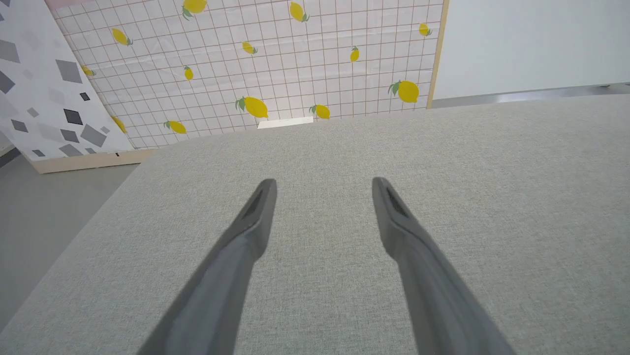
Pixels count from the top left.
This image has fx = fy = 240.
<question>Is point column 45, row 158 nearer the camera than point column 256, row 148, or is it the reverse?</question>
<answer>point column 256, row 148</answer>
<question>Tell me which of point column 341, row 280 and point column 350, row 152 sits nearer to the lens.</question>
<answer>point column 341, row 280</answer>
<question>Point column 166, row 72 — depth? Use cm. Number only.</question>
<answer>86.0</answer>
